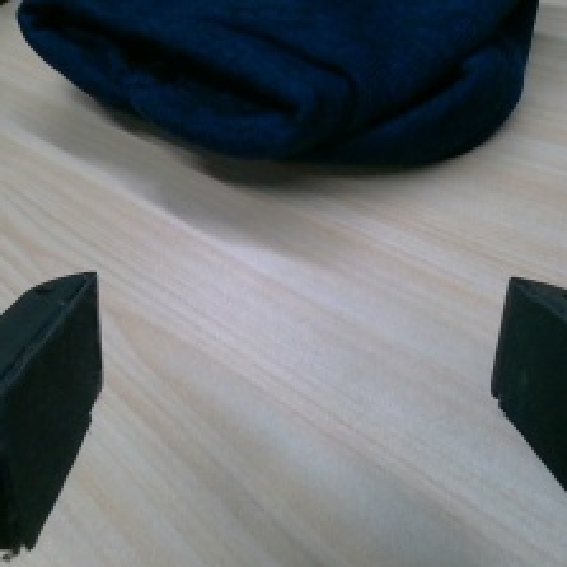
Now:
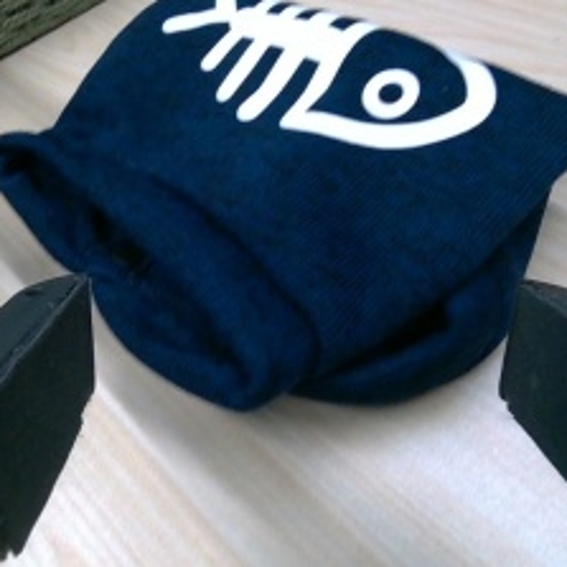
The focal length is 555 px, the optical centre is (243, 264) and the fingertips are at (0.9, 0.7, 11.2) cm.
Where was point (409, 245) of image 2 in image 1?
[424, 21]
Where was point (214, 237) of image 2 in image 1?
[245, 35]
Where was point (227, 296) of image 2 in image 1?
[266, 61]
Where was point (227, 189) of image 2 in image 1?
[252, 2]
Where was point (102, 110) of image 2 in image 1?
out of view
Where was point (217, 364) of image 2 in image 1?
[261, 113]
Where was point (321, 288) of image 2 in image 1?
[352, 45]
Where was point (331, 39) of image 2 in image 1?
out of view
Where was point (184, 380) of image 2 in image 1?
[229, 137]
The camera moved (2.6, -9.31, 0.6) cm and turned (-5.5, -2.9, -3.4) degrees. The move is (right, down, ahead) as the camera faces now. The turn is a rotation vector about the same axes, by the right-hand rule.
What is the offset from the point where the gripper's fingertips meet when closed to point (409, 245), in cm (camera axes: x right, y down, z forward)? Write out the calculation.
Match in image 1: (424, 21)
Lens distortion: small
Corrected for the turn = (424, 21) rotated by (5.5, 2.9, 3.4) degrees = (482, -38)
Shift in y = -38 - 245 = -283 px
Pixels from centre = -38 - 264 = -302 px
Depth = (focal length · move down - pixels from centre · move ahead) / shift = (555 · (-9.31) - (-302) · 0.6) / (-283) = (-5167.05 - (-181.2)) / (-283) = -4985.85 / (-283) = 17.6 cm
Right of the camera = (x - centre x) · depth / focal length = (409 - 243) · 17.6 / 555 = 5.3 cm
Down from the camera = (y - centre y) · depth / focal length = (245 - 264) · 17.6 / 555 = -0.6 cm
From the fingertips = (right, down, depth) - fingertips = (5.3, -0.6, 17.6) - (0.9, 0.7, 11.2) = (4.4, -1.3, 6.4) cm
Between the fingers? no
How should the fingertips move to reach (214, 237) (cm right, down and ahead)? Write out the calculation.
Match in image 1: (245, 35)
Lens distortion: small
Corrected for the turn = (245, 35) rotated by (5.5, 2.9, 3.4) degrees = (290, -29)
Shift in y = -29 - 237 = -266 px
Pixels from centre = -29 - 264 = -293 px
Depth = (focal length · move down - pixels from centre · move ahead) / shift = (555 · (-9.31) - (-293) · 0.6) / (-266) = (-5167.05 - (-175.8)) / (-266) = -4991.25 / (-266) = 18.8 cm
Right of the camera = (x - centre x) · depth / focal length = (214 - 243) · 18.8 / 555 = -1.0 cm
Down from the camera = (y - centre y) · depth / focal length = (237 - 264) · 18.8 / 555 = -0.9 cm
From the fingertips = (right, down, depth) - fingertips = (-1.0, -0.9, 18.8) - (0.9, 0.7, 11.2) = (-1.9, -1.6, 7.6) cm
Between the fingers? no
